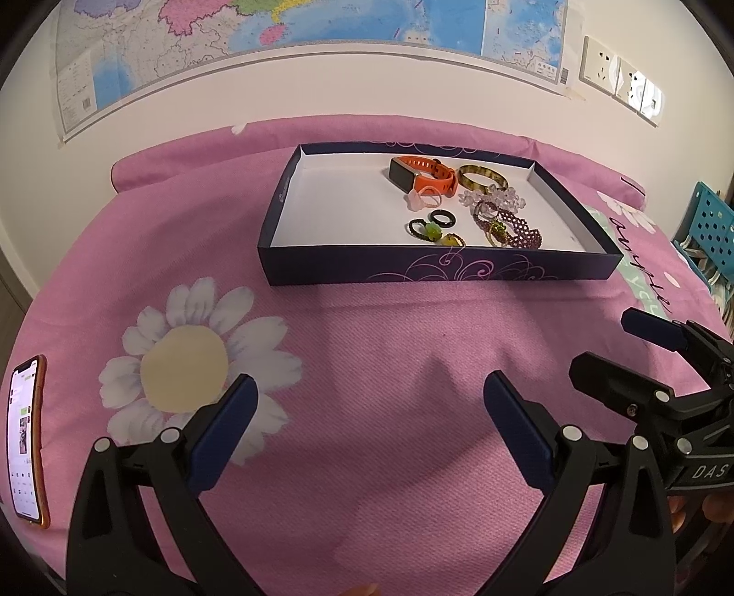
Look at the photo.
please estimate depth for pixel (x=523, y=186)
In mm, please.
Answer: Pixel (x=523, y=186) sits about 295 mm away.
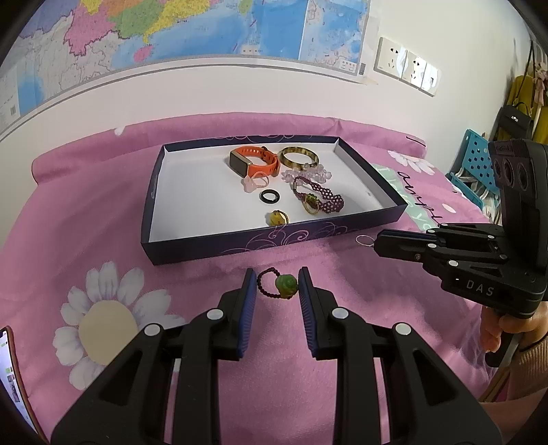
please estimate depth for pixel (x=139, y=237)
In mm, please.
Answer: Pixel (x=139, y=237) sits about 181 mm away.
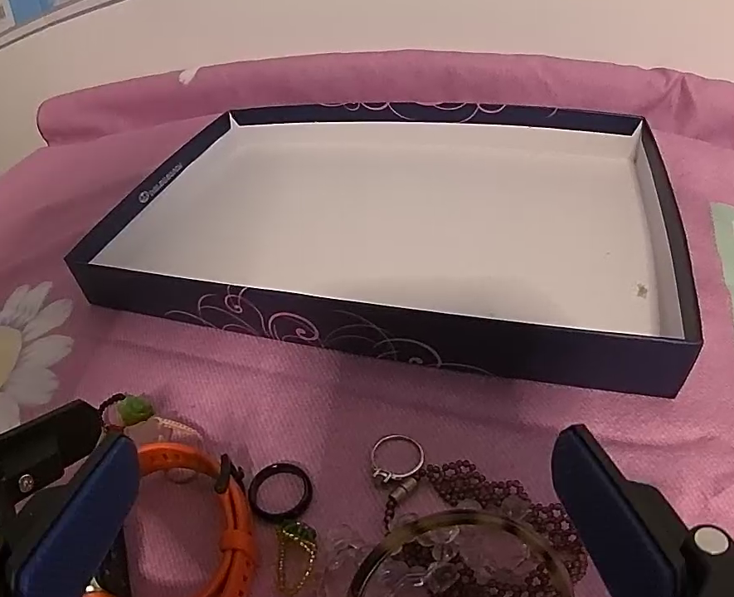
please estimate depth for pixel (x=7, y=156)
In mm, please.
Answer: Pixel (x=7, y=156) sits about 676 mm away.
